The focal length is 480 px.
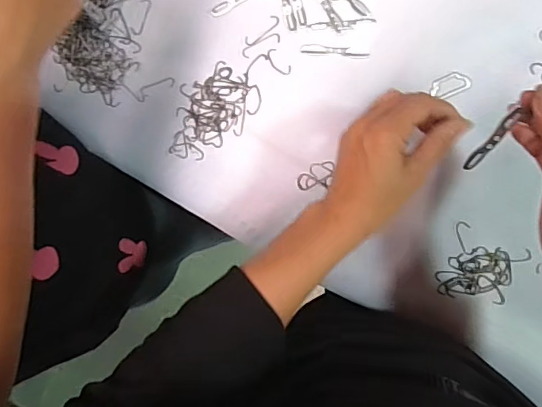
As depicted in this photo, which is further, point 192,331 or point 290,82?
point 290,82

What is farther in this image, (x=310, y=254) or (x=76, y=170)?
(x=76, y=170)

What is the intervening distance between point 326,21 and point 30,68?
0.290m

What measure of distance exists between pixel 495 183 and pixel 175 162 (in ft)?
1.070

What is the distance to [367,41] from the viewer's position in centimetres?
46.5

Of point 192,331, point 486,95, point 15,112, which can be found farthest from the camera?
point 486,95

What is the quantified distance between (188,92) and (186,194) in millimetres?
108

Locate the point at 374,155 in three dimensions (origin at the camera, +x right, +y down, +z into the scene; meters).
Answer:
(0.072, -0.034, 0.323)

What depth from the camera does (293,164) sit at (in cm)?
49.4

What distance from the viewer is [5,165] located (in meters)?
0.302

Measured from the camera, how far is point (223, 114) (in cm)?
50.4

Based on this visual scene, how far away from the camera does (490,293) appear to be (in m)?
0.458

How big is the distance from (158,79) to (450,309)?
383 mm

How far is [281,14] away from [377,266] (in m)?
0.275

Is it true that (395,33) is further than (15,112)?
Yes

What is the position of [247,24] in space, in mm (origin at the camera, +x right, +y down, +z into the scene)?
(-24, -190, 491)

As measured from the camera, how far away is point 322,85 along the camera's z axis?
478 millimetres

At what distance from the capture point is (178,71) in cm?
51.4

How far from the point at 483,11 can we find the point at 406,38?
78 mm

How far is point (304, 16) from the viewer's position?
47.6 cm

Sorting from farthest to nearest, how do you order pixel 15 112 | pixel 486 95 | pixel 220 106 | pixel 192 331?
1. pixel 220 106
2. pixel 486 95
3. pixel 192 331
4. pixel 15 112

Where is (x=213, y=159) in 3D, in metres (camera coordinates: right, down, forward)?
(-0.059, -0.049, 0.510)

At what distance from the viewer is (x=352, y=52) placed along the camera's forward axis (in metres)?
0.469
